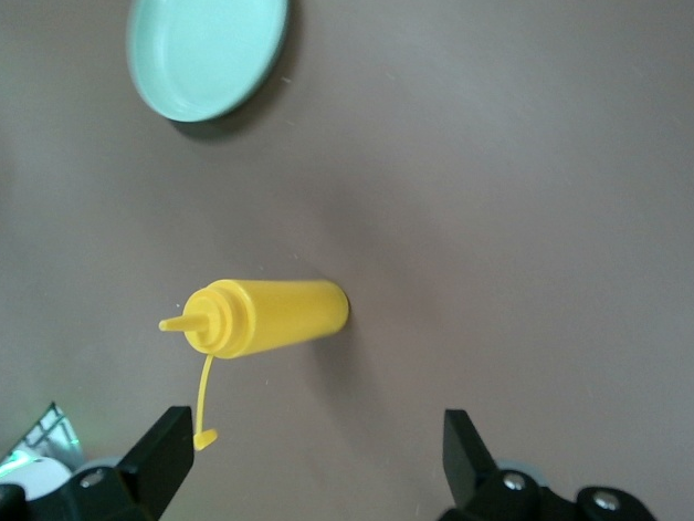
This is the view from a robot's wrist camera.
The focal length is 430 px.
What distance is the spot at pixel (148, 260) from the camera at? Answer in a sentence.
The distance from the camera to the spot at pixel (148, 260) is 48.1 cm.
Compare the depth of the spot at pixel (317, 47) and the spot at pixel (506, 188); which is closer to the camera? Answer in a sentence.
Out of the spot at pixel (317, 47) and the spot at pixel (506, 188), closest to the camera is the spot at pixel (506, 188).
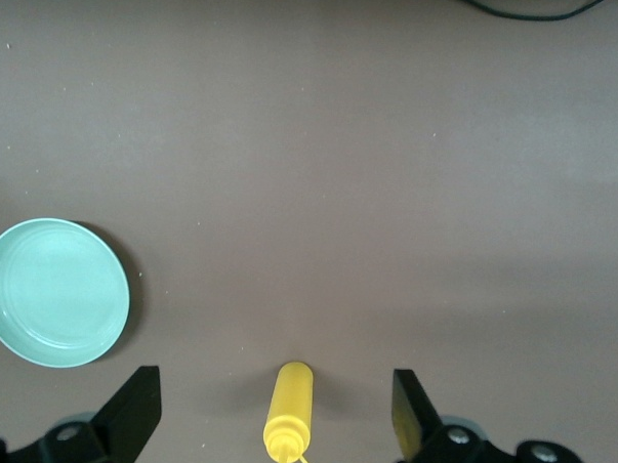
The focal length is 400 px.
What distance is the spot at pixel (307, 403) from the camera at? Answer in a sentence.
The distance from the camera to the spot at pixel (307, 403) is 44.7 cm.
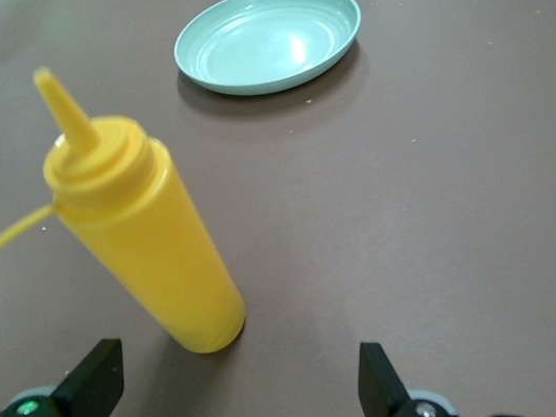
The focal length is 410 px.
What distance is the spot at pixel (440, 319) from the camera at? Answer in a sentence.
The distance from the camera to the spot at pixel (440, 319) is 23.2 cm.
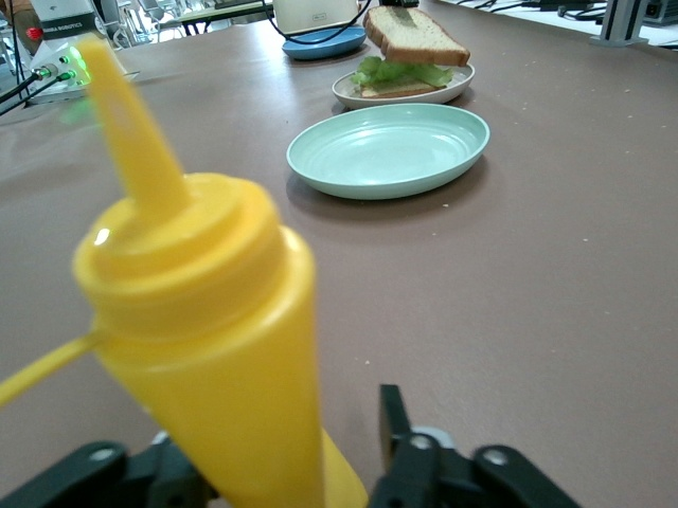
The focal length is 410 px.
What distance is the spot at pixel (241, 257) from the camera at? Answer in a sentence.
The distance from the camera to the spot at pixel (241, 257) is 6.6 cm.
